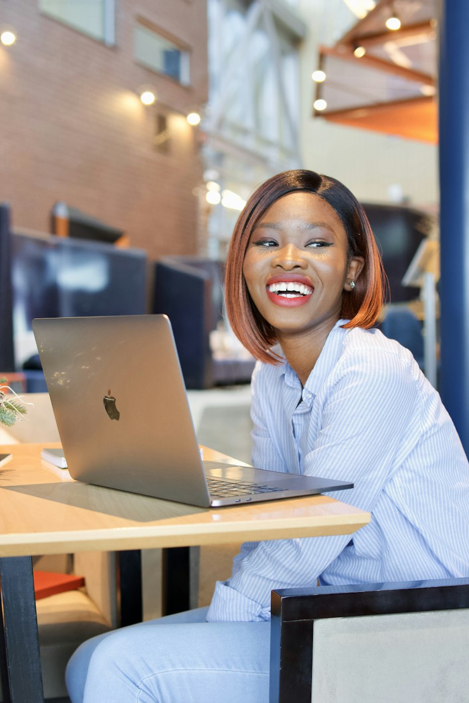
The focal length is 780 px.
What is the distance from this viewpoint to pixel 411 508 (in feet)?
3.71

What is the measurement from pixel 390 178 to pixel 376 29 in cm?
742

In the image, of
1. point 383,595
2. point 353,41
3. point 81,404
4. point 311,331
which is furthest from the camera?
point 353,41

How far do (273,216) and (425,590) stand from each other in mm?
646

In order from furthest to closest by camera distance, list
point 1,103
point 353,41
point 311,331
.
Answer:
point 1,103 → point 353,41 → point 311,331

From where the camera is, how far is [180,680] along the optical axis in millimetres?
991

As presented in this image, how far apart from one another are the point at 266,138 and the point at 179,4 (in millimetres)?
3206

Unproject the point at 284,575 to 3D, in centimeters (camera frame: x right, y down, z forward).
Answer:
(7, 30, 106)

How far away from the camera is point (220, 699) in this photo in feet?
3.28

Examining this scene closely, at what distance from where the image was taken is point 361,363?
112 centimetres

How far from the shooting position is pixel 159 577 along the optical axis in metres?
2.61

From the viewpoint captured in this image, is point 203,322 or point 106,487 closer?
point 106,487

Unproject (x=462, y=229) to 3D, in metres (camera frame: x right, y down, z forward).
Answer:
(0.94, -0.50, 3.25)

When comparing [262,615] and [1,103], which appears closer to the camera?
[262,615]

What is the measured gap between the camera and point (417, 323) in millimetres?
4456

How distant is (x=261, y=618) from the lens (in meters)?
1.07

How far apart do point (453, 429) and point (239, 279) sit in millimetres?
455

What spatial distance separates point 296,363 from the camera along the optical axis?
4.43 ft

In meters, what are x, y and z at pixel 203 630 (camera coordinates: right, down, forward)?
(-0.04, 0.37, 1.04)

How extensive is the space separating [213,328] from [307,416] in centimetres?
784

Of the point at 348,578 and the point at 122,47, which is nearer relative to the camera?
the point at 348,578

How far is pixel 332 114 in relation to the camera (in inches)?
253

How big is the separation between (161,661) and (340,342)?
54 centimetres
